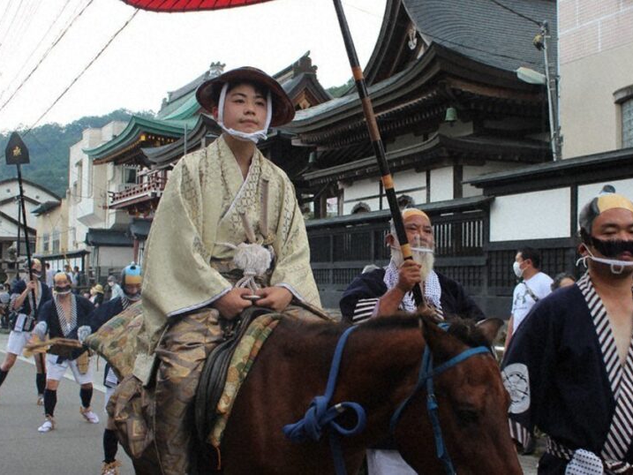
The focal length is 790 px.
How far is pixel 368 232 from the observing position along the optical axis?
17479mm

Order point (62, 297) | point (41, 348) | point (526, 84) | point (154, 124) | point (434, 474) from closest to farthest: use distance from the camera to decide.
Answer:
1. point (434, 474)
2. point (41, 348)
3. point (62, 297)
4. point (526, 84)
5. point (154, 124)

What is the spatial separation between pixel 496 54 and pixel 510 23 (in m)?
2.82

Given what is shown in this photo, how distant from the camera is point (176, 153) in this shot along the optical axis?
95.6ft

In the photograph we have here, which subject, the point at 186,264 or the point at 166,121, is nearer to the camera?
the point at 186,264

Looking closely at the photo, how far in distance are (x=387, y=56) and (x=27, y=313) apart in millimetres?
10577

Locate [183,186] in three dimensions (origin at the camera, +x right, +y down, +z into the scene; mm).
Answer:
(-627, -239, 3716)

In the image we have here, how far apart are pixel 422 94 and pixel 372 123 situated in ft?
41.9

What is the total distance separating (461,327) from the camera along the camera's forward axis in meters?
2.64

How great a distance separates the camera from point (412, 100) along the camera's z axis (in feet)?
53.7

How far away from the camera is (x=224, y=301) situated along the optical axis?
3.50m

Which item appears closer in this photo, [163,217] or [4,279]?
[163,217]

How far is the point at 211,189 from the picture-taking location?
3766 mm

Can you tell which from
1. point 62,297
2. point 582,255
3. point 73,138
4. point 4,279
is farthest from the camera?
point 73,138

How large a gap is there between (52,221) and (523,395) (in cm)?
5671

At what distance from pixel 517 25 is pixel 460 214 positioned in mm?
7419

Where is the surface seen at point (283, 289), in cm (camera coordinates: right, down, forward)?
(-15, 24, 366)

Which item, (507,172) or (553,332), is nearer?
(553,332)

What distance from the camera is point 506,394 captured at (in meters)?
2.58

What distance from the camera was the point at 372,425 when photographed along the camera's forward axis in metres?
2.89

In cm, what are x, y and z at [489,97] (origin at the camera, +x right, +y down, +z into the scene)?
(342, -277, 1549)

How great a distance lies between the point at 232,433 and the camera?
318 cm

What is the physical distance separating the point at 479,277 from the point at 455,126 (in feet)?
14.7
